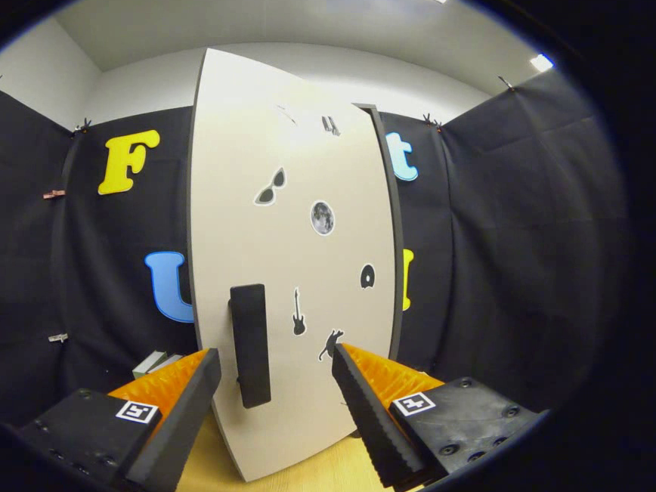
The surface at (141, 225) has a depth from the camera of 0.649 m.
In this image, the depth of the surface at (409, 283) is roughly 1.049 m.
Between the surface at (447, 215) and the surface at (150, 409), the one more in the foreground is the surface at (150, 409).
